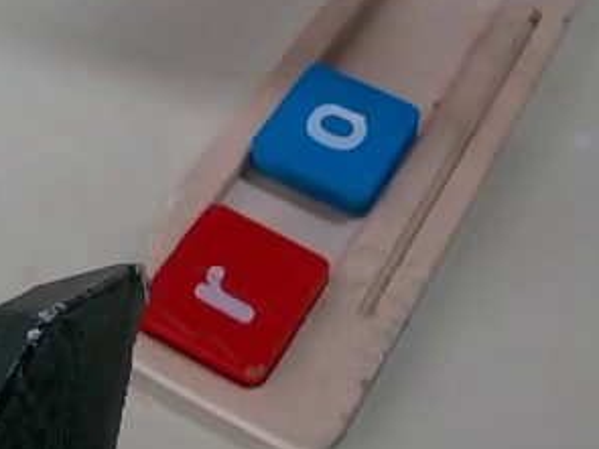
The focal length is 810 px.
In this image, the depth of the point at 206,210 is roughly 18 centimetres.
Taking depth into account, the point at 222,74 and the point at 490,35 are 7 centimetres apart.
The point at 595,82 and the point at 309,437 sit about 12 centimetres from each other.
